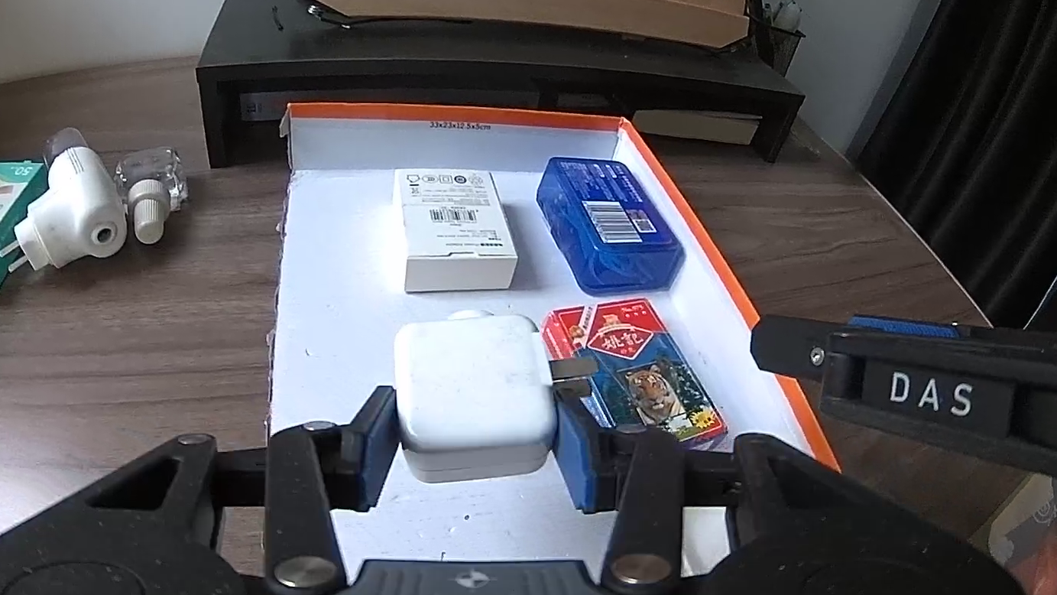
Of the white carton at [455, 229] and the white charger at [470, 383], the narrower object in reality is the white charger.
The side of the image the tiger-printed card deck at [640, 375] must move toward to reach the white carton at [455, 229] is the left.
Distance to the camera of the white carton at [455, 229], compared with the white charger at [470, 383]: farther.
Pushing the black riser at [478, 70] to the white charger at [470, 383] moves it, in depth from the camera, closer
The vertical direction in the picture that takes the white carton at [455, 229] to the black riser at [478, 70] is up.
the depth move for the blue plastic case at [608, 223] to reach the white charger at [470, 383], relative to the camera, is closer
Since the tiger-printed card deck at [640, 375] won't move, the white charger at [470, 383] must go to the right in the image to meet it.
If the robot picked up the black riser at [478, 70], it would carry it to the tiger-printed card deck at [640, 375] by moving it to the right in the frame.
